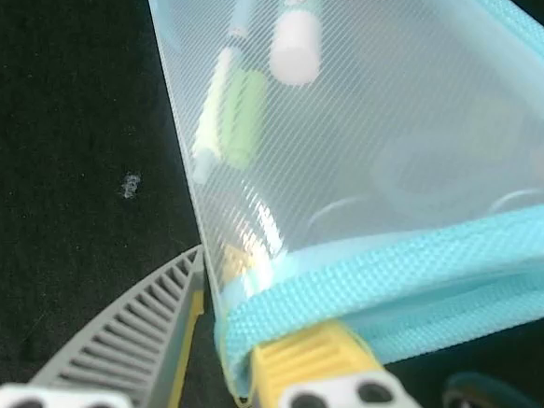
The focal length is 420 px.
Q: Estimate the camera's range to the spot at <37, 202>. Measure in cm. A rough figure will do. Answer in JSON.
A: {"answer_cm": 24}
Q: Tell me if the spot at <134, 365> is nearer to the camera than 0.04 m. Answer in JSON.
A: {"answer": false}
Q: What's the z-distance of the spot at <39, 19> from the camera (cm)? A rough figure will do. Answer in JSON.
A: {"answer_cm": 23}
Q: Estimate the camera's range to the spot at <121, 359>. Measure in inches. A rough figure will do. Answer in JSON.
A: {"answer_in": 3}
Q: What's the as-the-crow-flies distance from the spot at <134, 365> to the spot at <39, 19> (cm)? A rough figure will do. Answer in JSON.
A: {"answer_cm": 22}
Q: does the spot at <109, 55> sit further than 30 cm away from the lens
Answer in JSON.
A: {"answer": false}
